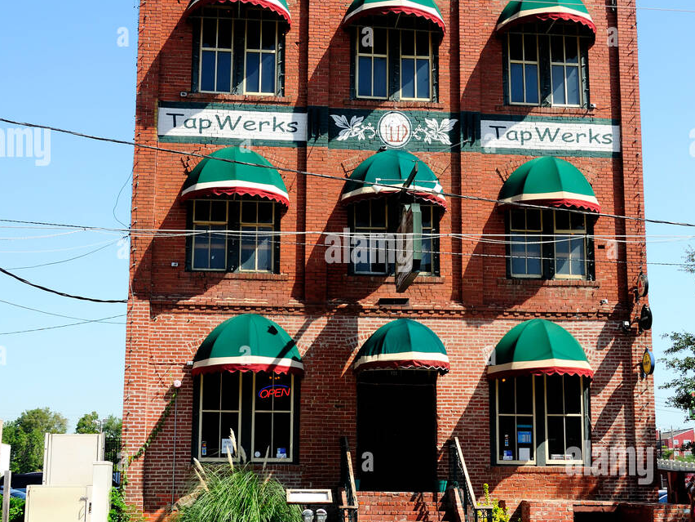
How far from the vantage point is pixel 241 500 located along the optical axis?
1757 cm

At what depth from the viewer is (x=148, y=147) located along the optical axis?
1788cm

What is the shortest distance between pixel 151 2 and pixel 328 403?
10527 millimetres

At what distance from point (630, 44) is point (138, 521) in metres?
16.8

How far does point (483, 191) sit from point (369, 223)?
9.58ft

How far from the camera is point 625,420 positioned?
21112 mm

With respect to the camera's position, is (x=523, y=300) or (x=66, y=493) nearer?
(x=66, y=493)

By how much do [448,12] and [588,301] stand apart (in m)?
8.06

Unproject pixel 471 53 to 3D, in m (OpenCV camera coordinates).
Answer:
(3.13, -5.20, 22.42)

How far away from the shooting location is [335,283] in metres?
21.1

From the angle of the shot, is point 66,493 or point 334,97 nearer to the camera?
point 66,493

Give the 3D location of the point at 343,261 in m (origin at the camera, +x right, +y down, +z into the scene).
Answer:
(-0.09, 0.00, 21.16)

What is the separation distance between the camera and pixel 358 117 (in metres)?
21.9

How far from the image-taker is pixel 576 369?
19614 millimetres

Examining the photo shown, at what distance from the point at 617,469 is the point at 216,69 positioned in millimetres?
13558

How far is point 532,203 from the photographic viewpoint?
2103cm

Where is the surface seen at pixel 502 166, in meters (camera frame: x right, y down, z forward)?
(3.84, -2.33, 21.94)

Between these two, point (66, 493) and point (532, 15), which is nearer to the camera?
point (66, 493)

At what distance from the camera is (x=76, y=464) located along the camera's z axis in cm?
1930

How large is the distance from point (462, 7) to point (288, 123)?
5446 millimetres

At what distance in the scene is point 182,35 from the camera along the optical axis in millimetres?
21783
